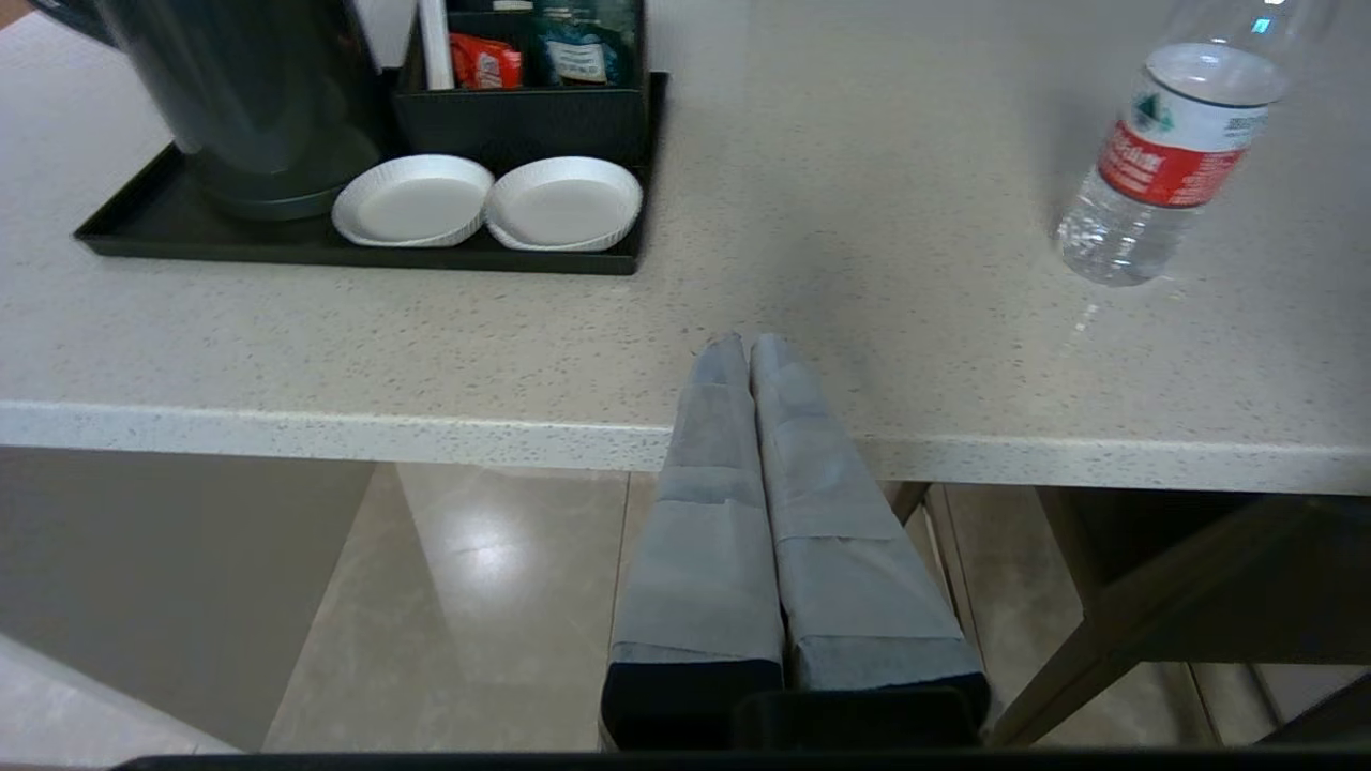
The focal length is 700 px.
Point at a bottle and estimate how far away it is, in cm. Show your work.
Pixel: (1216, 73)
Opposite edges: (1133, 89), (1240, 158)
Size in the image = √((1240 - 1133)² + (158 - 89)²) = 127 px
True size ≈ 6.3 cm
Distance from the camera = focal length · true size / size in the image = 700 · 6.3 / 127 = 34.7 cm
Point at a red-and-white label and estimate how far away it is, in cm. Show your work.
Pixel: (1178, 142)
Opposite edges: (1164, 205), (1193, 100)
Size in the image = √((1193 - 1164)² + (205 - 100)²) = 109 px
True size ≈ 5.4 cm
Distance from the camera = focal length · true size / size in the image = 700 · 5.4 / 109 = 34.7 cm
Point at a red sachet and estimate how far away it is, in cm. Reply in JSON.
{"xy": [487, 62], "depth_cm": 48.1}
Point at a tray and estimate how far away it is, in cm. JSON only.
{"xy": [154, 223], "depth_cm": 46.2}
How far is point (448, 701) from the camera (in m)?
1.08
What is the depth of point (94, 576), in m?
0.75
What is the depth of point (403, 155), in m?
0.50
